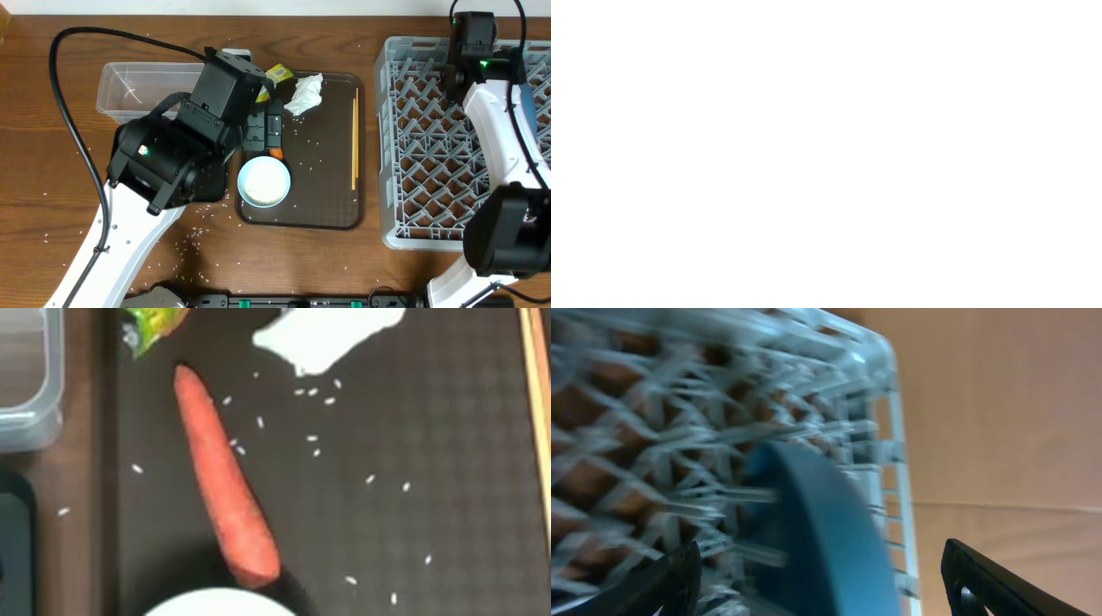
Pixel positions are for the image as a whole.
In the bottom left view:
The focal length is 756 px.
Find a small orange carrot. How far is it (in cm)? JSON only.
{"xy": [227, 473], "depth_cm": 42.5}
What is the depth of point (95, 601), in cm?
42.2
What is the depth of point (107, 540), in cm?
43.1
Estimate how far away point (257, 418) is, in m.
0.457
